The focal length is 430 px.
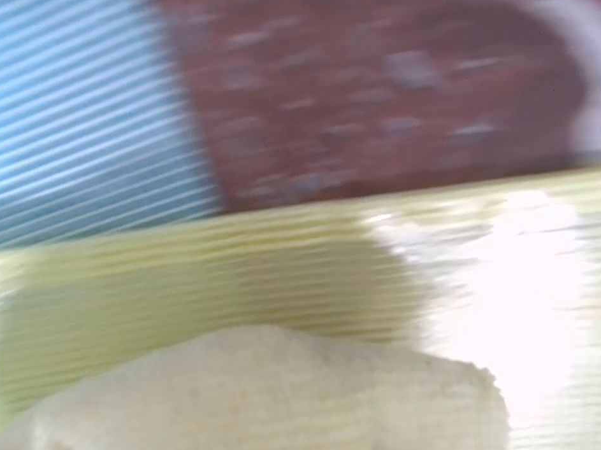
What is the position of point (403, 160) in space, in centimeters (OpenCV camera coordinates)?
(2.4, -1.4, 10.9)

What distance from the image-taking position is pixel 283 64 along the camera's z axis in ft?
0.34

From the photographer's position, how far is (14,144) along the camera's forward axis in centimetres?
10.6

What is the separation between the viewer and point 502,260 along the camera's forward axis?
0.373ft

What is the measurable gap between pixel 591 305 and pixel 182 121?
0.369 ft

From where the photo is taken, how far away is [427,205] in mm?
111

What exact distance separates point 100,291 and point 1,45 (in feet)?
0.20

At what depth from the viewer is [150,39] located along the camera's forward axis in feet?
0.34

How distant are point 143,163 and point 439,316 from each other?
8.6 centimetres

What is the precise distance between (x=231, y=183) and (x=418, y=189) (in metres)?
0.05

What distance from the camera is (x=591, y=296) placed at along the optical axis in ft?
0.38

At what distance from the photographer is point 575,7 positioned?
0.10 m

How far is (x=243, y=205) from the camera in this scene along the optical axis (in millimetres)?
110

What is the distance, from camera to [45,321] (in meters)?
0.11

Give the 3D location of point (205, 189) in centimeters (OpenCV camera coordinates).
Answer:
(-2.5, -0.8, 10.9)

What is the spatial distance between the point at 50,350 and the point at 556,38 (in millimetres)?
146

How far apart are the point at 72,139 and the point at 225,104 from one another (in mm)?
40

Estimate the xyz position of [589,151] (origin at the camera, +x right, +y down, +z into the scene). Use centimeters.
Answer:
(6.7, -1.5, 11.0)
